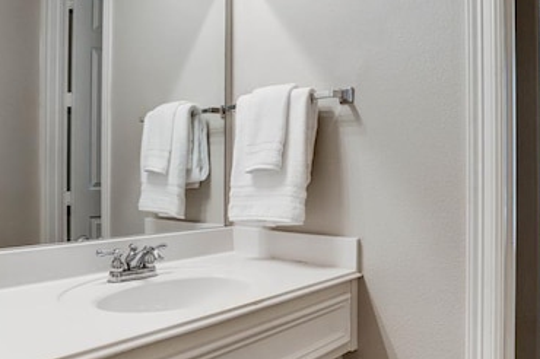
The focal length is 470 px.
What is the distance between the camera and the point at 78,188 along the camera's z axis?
136 centimetres

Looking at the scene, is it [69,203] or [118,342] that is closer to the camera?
[118,342]

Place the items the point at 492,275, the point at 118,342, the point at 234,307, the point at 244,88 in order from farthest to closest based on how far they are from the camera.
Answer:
1. the point at 244,88
2. the point at 492,275
3. the point at 234,307
4. the point at 118,342

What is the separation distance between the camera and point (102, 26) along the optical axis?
1.42 meters

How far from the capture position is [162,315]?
0.93 meters

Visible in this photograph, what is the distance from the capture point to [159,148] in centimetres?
156

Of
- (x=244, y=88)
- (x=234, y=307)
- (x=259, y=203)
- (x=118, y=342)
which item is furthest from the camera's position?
(x=244, y=88)

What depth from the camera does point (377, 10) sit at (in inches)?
54.8

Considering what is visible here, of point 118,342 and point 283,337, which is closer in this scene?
point 118,342

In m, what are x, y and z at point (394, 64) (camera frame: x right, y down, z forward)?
(0.36, -0.33, 1.36)

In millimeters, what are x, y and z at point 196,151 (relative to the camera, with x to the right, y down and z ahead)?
(-262, -100, 1677)

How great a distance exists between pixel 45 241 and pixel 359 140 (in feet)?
3.06

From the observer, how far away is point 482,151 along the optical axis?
121 cm

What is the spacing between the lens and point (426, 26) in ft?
4.27

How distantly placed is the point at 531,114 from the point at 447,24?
2.53 feet

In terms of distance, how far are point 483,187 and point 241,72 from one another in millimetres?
948

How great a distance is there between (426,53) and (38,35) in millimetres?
1047

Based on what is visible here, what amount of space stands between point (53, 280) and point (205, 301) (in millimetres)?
408

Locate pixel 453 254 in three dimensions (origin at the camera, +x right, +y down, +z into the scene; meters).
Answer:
(0.49, 0.20, 1.26)

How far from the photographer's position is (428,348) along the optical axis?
130 cm

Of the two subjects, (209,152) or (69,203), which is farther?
(209,152)

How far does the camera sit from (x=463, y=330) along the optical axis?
1.24 meters

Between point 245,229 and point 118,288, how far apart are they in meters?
0.59
